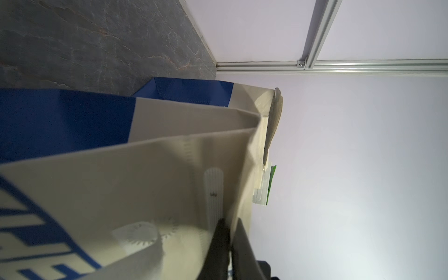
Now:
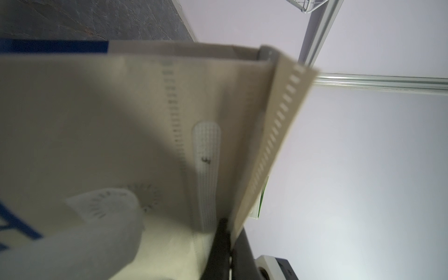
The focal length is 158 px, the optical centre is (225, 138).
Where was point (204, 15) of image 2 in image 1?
[207, 8]
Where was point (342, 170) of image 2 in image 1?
[349, 157]
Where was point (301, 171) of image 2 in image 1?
[307, 159]
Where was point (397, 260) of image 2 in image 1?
[404, 243]
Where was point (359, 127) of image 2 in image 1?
[366, 114]
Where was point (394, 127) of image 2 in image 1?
[402, 112]
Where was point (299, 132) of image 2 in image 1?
[305, 121]
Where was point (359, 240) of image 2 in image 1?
[366, 225]
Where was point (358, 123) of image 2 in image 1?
[365, 110]
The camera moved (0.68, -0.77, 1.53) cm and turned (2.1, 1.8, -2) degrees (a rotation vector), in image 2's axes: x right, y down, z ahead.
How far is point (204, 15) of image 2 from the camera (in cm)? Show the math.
Same point in image 1: (207, 8)
Lens distortion: small, but non-square pixels can throw off triangulation
Depth by eye ≈ 47.5 cm
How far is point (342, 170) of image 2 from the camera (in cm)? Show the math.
Same point in image 1: (349, 157)
Lens distortion: small
Without the rotation = (349, 157) rotated by (-2.1, -1.8, 2) degrees = (341, 167)
Shift in y = 167 - 170 = -3 px, too small to triangulate
Depth by eye ≈ 59.5 cm
